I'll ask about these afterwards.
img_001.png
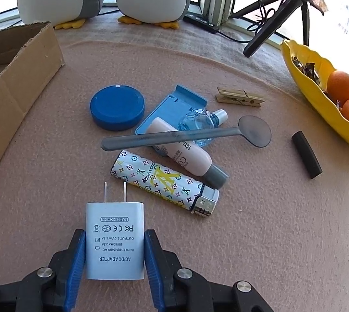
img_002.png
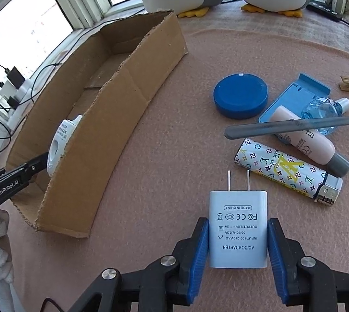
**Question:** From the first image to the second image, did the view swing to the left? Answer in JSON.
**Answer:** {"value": "yes"}

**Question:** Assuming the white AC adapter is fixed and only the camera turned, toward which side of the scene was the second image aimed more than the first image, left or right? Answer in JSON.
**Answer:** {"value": "left"}

